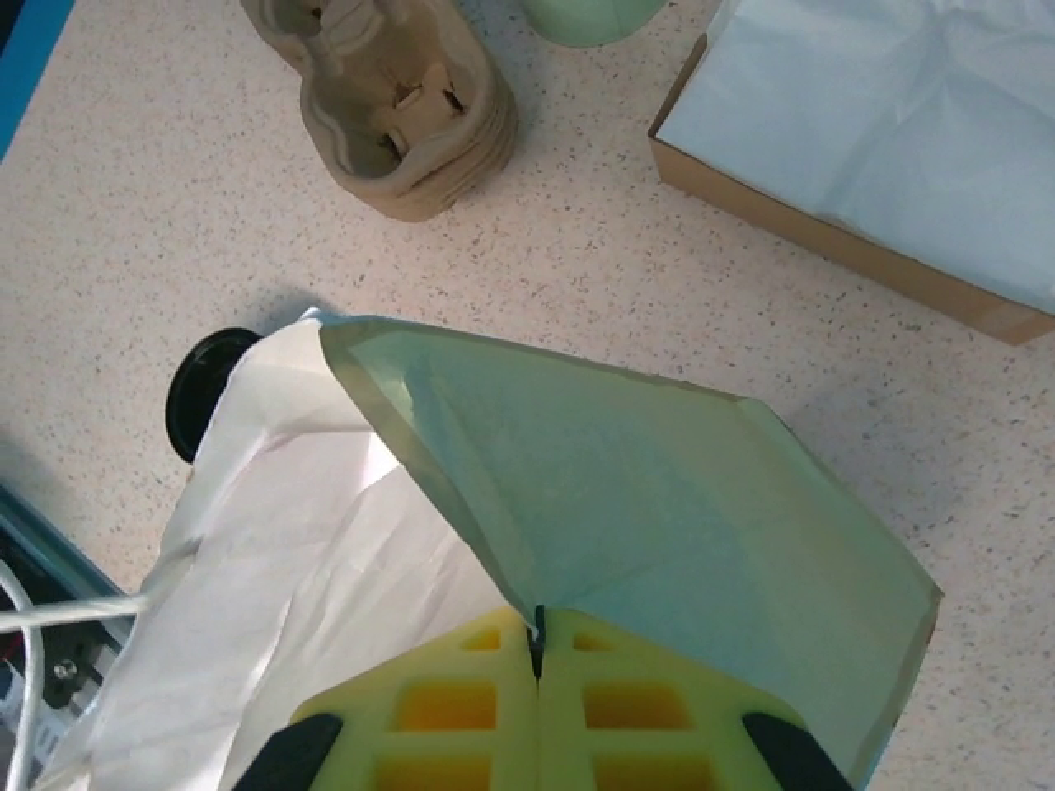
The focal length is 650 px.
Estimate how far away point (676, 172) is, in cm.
35.3
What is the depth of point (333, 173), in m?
0.35
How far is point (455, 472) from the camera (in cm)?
9.5
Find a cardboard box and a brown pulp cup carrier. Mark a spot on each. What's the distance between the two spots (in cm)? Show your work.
Cardboard box: at (991, 313), depth ≈ 29.3 cm
Brown pulp cup carrier: at (407, 107), depth ≈ 38.9 cm
Offset across the image ≈ 31.7 cm
Depth offset = 38.9 - 29.3 = 9.6 cm
Total distance = √(offset across the image² + depth offset²) = √(31.7² + 9.6²) = 33.1 cm
